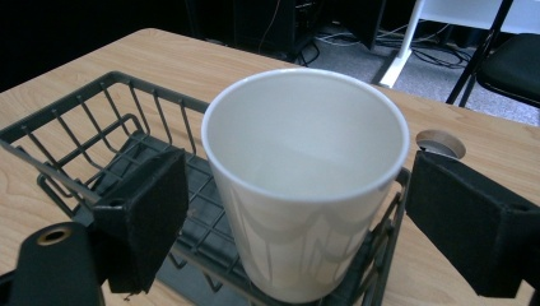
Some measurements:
Of the spot at (448, 13) and the spot at (419, 107), the camera is farther from the spot at (448, 13).
Of the spot at (413, 70) and the spot at (164, 50), the camera is farther from the spot at (413, 70).
Of the spot at (321, 24) and the spot at (349, 208), the camera is farther from the spot at (321, 24).
The estimated depth of the spot at (482, 68) from the camera is 29.8 in.
The segment joining the spot at (164, 50) and the spot at (413, 70) has a length of 59.6 in.
